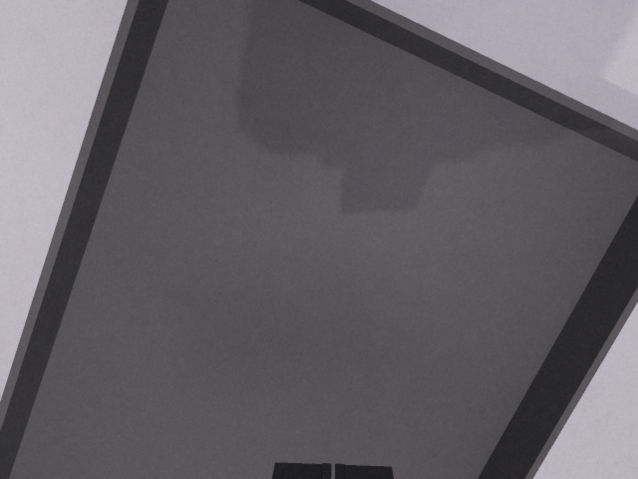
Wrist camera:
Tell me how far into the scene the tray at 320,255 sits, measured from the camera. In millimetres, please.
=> 183 millimeters
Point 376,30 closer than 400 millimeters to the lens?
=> yes
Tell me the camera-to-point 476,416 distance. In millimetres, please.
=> 201 millimeters
